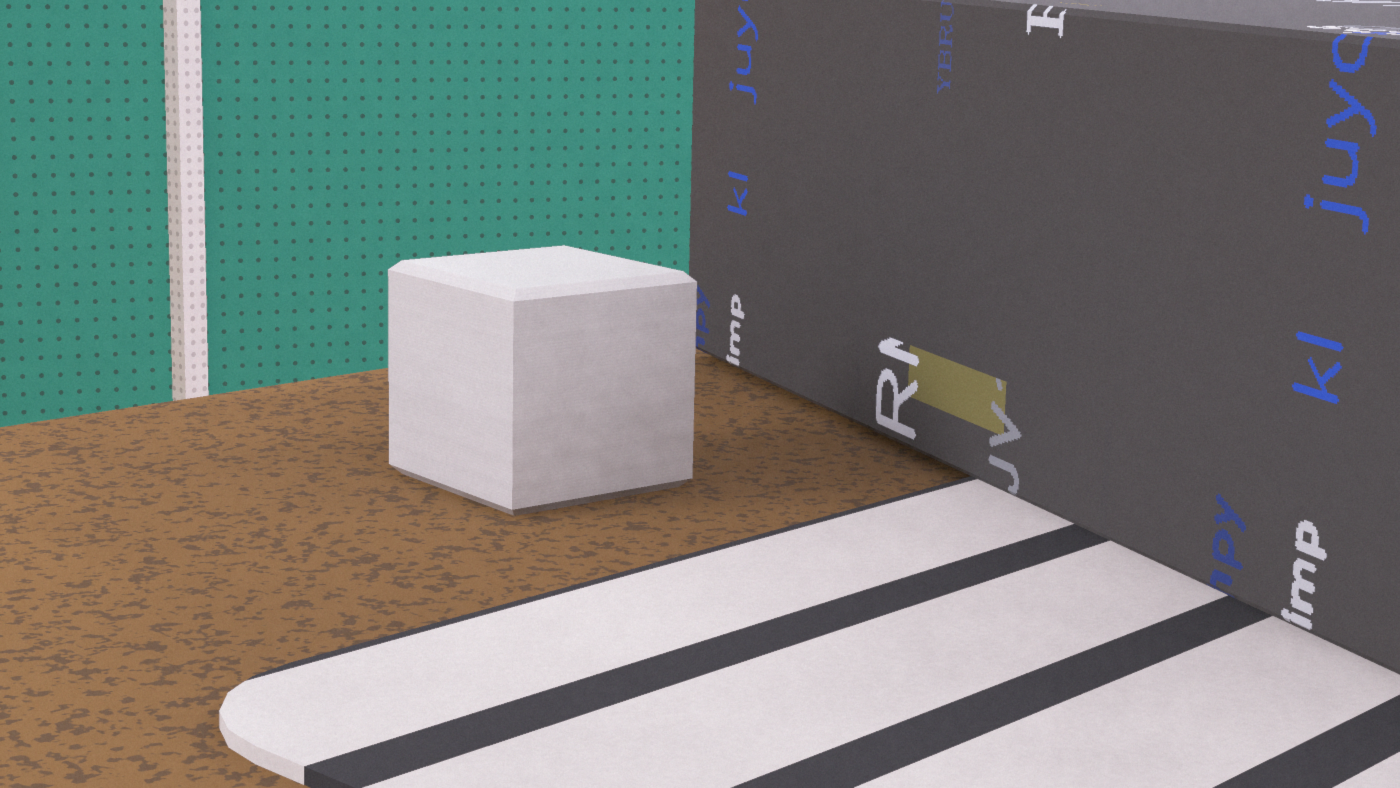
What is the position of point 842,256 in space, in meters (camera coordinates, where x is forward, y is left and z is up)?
(0.337, -0.020, 0.020)

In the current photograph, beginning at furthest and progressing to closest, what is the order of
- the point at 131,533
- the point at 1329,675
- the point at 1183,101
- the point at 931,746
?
1. the point at 131,533
2. the point at 1183,101
3. the point at 1329,675
4. the point at 931,746

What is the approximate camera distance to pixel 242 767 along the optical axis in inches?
8.06

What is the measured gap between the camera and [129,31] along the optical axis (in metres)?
3.028

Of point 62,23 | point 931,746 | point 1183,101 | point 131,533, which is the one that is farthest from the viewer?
point 62,23

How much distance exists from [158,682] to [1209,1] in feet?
0.542

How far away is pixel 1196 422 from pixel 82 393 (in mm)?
2972

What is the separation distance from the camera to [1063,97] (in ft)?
0.919

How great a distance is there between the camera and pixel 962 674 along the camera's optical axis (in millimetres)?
229

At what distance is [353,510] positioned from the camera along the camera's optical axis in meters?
0.290

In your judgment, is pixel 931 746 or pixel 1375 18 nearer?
pixel 931 746

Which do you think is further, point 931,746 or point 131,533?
point 131,533

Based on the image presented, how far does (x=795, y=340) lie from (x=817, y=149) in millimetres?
30

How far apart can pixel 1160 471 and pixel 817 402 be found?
3.50 inches

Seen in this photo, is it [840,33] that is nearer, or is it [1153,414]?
[1153,414]

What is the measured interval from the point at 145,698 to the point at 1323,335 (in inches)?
4.80

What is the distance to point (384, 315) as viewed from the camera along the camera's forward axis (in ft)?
10.587

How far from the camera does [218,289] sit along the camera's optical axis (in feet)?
10.293

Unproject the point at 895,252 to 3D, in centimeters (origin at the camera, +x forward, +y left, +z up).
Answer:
(32.2, -2.7, 1.9)

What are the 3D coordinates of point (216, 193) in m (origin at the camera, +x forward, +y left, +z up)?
(3.110, 0.642, 0.266)

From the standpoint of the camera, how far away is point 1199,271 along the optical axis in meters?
0.257

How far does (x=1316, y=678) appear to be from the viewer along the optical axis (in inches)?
9.05
